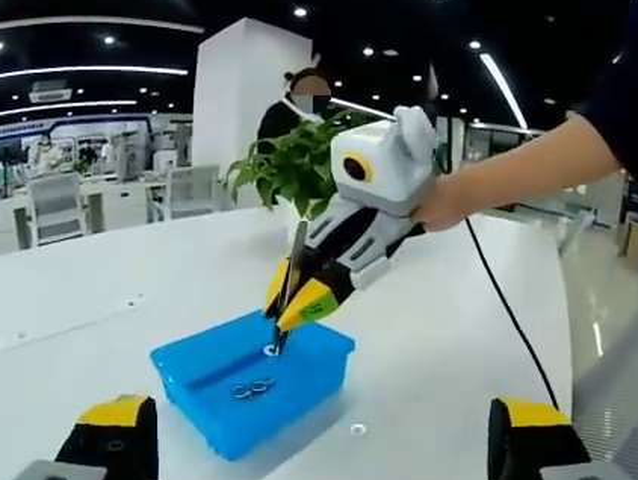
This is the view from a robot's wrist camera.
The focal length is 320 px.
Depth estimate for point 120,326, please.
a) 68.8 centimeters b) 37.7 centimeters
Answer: b
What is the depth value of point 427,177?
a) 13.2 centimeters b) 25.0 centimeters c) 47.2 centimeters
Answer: b
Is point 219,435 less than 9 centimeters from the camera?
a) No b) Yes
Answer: a
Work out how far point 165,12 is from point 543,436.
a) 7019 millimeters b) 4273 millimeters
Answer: b
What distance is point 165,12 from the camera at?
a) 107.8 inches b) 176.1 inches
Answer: a
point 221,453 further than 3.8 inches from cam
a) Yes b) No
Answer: a
